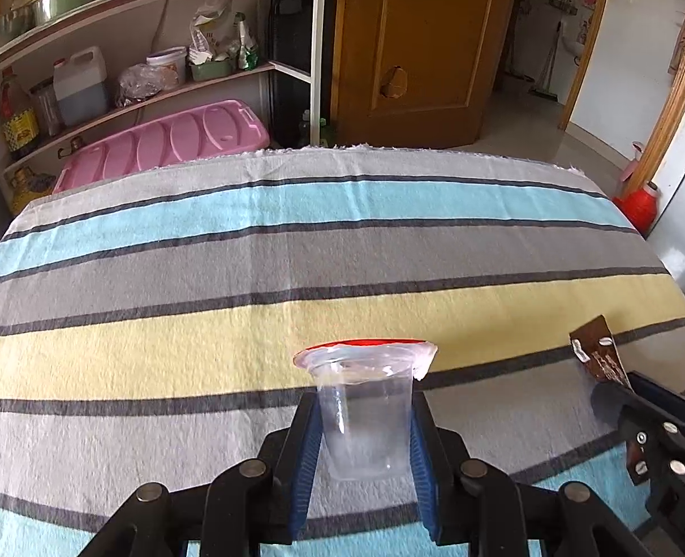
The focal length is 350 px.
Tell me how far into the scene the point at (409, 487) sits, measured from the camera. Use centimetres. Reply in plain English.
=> The range from the camera to the point at (409, 487) is 10.7 centimetres.
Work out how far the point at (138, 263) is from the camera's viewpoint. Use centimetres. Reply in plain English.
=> The camera sees the point at (138, 263) at a depth of 17.9 centimetres.
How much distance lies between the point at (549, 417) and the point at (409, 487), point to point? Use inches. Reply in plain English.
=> Straight-line distance, the point at (549, 417) to the point at (409, 487): 2.8 inches.
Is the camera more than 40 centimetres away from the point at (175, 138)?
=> yes
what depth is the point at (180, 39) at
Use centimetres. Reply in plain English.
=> The camera is separated from the point at (180, 39) by 82.9 centimetres.
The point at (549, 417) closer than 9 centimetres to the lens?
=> no
